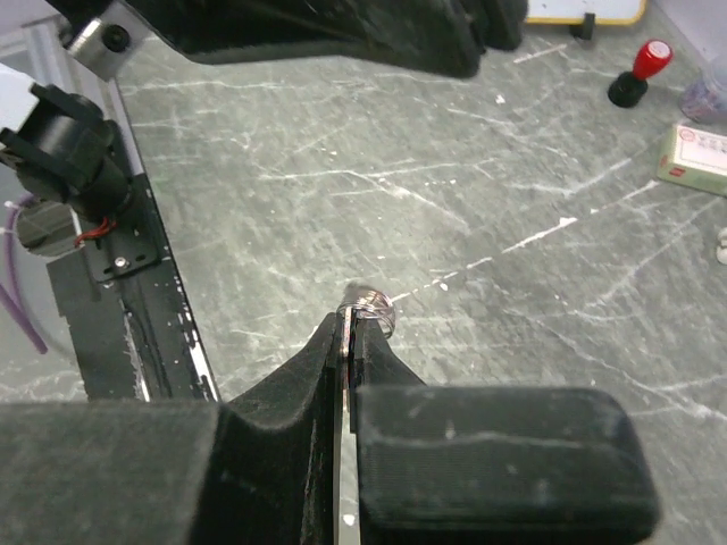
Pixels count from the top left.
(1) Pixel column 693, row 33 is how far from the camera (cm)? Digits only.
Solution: 60.4
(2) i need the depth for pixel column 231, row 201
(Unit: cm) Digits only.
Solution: 50.9
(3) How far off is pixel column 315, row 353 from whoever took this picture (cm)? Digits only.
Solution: 10.8
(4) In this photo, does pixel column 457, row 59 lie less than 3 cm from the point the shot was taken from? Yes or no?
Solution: No.
